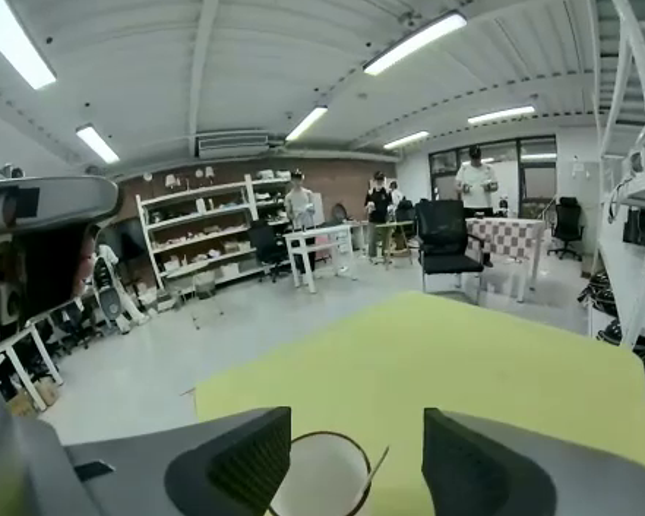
[request] Work out how far the surface at (228, 218) is from the camera's viewpoint. (Unit: feet) Roughly is fine.
[reply] 14 ft.
[request] Work out how far the surface at (249, 157) is from the camera's viewpoint. (Unit: feet) Roughly is fine.
[reply] 15 ft.
[request] Work out how far the surface at (397, 395) is from the camera's viewpoint. (Unit: feet) Roughly is fine.
[reply] 1 ft.
[request] Work out how far the surface at (465, 108) is from the camera's viewpoint. (Unit: feet) Roughly is fine.
[reply] 11 ft.
[request] Work out how far the surface at (173, 282) is from the camera's viewpoint. (Unit: feet) Roughly is fine.
[reply] 12 ft.
[request] Work out how far the surface at (382, 312) is from the camera's viewpoint. (Unit: feet) Roughly is fine.
[reply] 2 ft.
[request] How far is the surface at (438, 184) from me, looking through this camera? (Unit: feet) Roughly is fine.
[reply] 17 ft.
